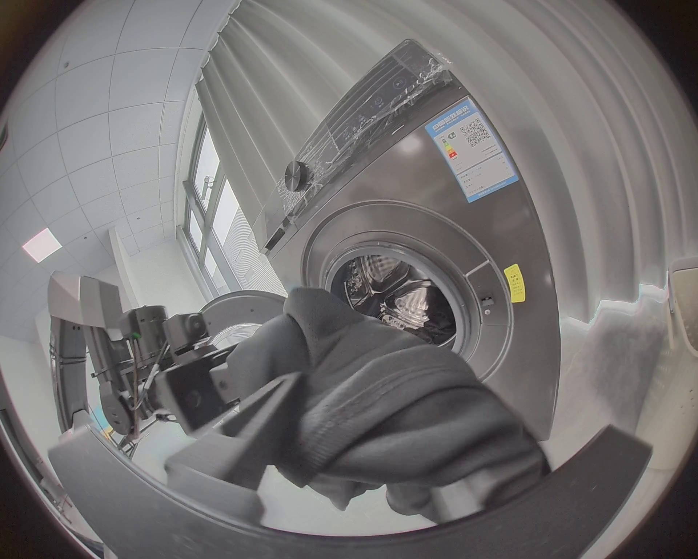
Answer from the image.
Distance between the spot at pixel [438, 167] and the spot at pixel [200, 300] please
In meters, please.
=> 4.22 meters
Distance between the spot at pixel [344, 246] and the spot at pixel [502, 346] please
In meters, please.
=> 0.32 meters
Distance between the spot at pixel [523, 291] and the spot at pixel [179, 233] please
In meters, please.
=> 4.58 meters
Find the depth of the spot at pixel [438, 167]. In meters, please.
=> 0.20 meters
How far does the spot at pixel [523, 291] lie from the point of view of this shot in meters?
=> 0.19 meters
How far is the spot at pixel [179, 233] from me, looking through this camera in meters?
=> 2.88 meters
